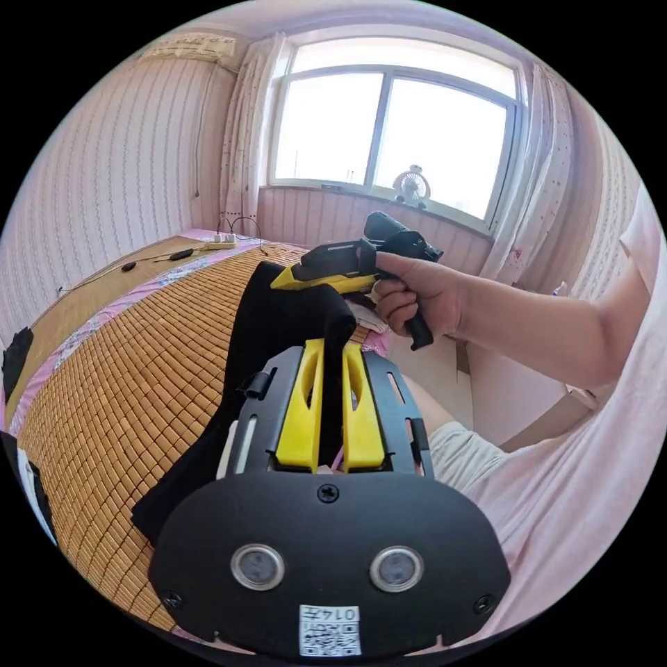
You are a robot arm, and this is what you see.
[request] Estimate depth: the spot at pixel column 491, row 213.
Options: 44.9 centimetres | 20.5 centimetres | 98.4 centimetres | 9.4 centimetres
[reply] 98.4 centimetres
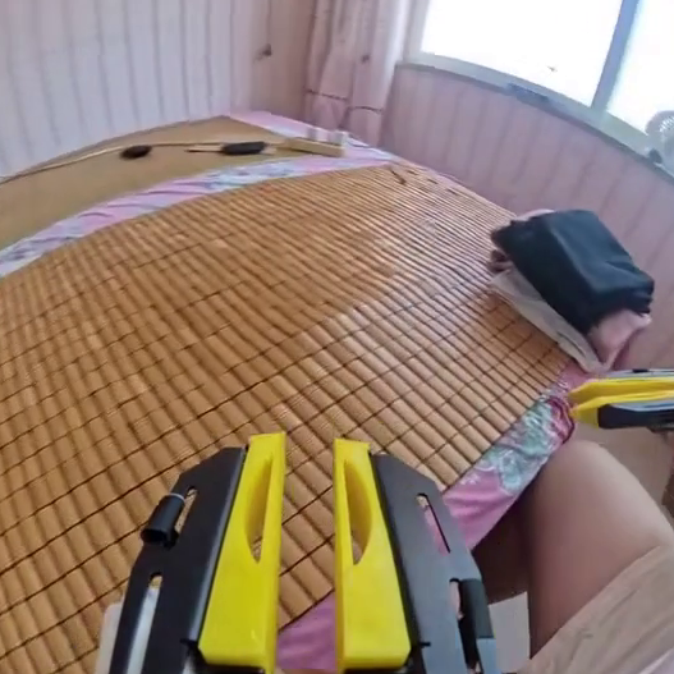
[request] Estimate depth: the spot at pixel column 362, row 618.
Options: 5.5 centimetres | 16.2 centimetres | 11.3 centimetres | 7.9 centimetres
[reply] 5.5 centimetres
